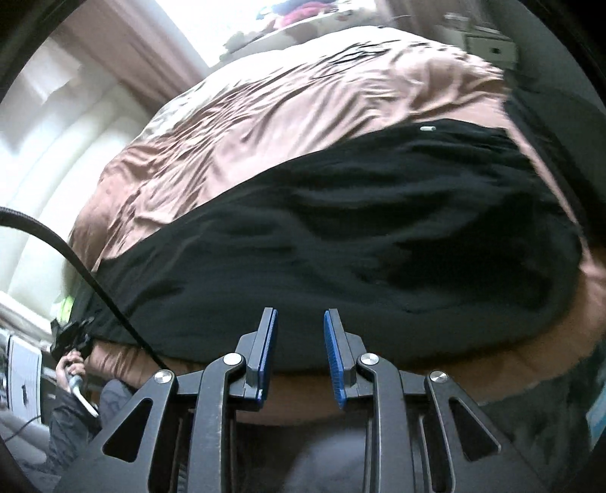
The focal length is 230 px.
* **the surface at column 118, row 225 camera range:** 71.5 cm.
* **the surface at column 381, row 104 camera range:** 40.9 cm.
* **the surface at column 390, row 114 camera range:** 38.6 cm.
